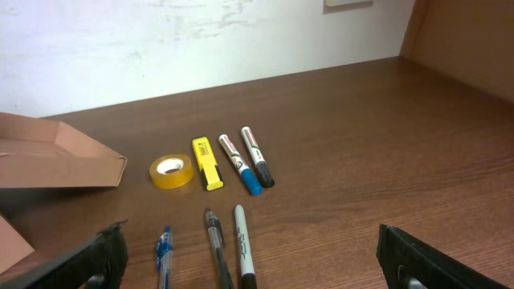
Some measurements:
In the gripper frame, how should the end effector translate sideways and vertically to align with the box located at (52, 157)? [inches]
left by 8.7, then down by 2.3

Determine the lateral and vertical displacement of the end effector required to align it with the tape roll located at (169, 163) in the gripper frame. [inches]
left by 4.8, then down by 4.2

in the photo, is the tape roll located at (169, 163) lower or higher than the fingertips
higher

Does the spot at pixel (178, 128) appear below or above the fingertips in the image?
above

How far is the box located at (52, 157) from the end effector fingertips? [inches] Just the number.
11.3

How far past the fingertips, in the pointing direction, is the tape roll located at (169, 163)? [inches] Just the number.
9.9

